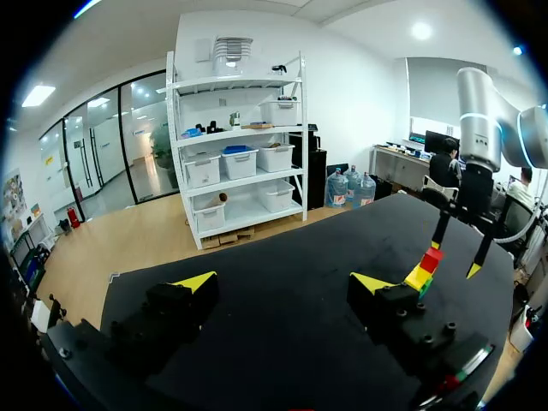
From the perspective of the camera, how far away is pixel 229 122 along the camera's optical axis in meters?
1.595

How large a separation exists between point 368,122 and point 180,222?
2946mm

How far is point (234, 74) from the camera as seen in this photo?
1106mm

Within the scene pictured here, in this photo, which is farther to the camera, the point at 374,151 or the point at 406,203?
the point at 374,151

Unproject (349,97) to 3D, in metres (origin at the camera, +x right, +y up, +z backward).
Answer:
(0.924, 1.535, -1.997)

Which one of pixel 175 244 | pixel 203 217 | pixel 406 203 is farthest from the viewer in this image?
pixel 175 244

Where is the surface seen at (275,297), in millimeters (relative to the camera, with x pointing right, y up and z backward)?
(-13, -163, -306)

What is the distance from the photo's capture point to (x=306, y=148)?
1.593 meters

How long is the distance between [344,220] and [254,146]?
1.472m

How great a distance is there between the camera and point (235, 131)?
4.226 ft

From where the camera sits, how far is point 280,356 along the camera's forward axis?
20.1cm

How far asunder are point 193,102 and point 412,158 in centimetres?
265.9

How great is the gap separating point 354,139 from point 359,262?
7.853ft

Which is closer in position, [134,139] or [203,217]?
[203,217]

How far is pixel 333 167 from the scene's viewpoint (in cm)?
226.6

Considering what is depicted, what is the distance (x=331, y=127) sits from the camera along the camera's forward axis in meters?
2.096

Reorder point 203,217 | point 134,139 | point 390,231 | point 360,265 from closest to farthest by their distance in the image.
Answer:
point 360,265 → point 390,231 → point 203,217 → point 134,139

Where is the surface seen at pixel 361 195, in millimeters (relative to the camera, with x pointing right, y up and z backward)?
(926, 159, -1955)

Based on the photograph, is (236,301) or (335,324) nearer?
(335,324)

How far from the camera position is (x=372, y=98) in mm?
2120

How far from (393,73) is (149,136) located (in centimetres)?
418.6

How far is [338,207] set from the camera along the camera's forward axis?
2.110 m

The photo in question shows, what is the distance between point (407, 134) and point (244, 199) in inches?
125.26
